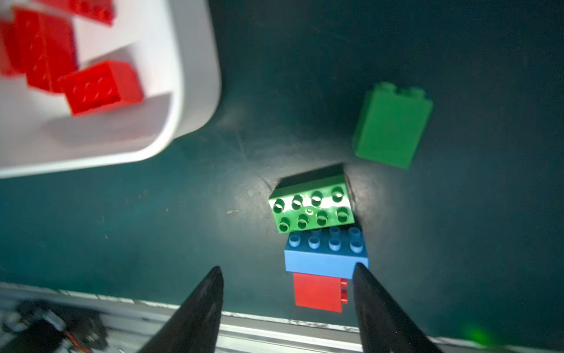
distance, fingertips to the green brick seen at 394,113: 105 mm
